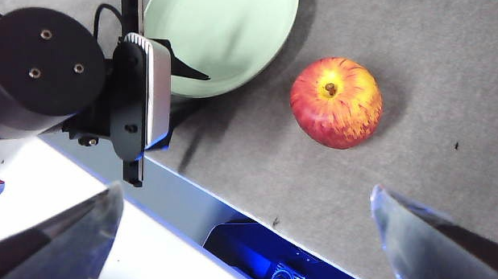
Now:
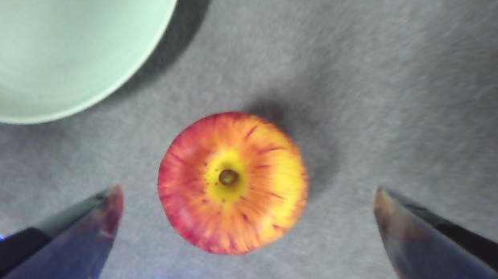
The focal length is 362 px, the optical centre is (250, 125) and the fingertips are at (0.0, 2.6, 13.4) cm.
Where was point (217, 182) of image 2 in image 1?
[324, 89]
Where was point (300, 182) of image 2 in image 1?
[375, 87]
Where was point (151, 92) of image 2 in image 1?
[278, 79]
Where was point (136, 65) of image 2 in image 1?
[271, 56]
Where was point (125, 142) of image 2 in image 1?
[262, 110]
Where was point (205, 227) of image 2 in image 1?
[318, 112]
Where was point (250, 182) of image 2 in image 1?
[344, 85]
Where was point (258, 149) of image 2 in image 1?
[347, 68]
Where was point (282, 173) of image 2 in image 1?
[362, 77]
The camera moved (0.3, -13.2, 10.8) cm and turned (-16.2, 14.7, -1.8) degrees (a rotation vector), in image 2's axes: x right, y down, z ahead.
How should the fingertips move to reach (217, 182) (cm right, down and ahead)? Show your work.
In image 1: (324, 89)
Lens distortion: small
Without the rotation = (324, 89) rotated by (16.2, -14.7, 1.8) degrees = (234, -18)
Shift in y = -18 - 182 = -200 px
Pixels from centre = -18 - 125 = -143 px
Depth = (focal length × move down - pixels from centre × move ahead) / shift = (362 × (-13.2) - (-143) × 10.8) / (-200) = (-4778.4 - (-1544.4)) / (-200) = -3234 / (-200) = 16.2 cm
Right of the camera = (x - centre x) × depth / focal length = (217 - 250) × 16.2 / 362 = -1.5 cm
Down from the camera = (y - centre y) × depth / focal length = (182 - 125) × 16.2 / 362 = 2.6 cm
Offset = (right, down, depth) - fingertips = (-1.5, 2.6, 16.2) - (0.0, 2.6, 13.4) = (-1.5, 0.0, 2.8) cm
Would closing now pinch that exact spot? no
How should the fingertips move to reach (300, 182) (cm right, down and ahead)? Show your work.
In image 1: (375, 87)
Lens distortion: small
Without the rotation = (375, 87) rotated by (16.2, -14.7, 1.8) degrees = (285, -15)
Shift in y = -15 - 182 = -197 px
Pixels from centre = -15 - 125 = -140 px
Depth = (focal length × move down - pixels from centre × move ahead) / shift = (362 × (-13.2) - (-140) × 10.8) / (-197) = (-4778.4 - (-1512)) / (-197) = -3266.4 / (-197) = 16.6 cm
Right of the camera = (x - centre x) × depth / focal length = (300 - 250) × 16.6 / 362 = 2.3 cm
Down from the camera = (y - centre y) × depth / focal length = (182 - 125) × 16.6 / 362 = 2.6 cm
Offset = (right, down, depth) - fingertips = (2.3, 2.6, 16.6) - (0.0, 2.6, 13.4) = (2.3, 0.0, 3.2) cm
Would closing now pinch that exact spot? no
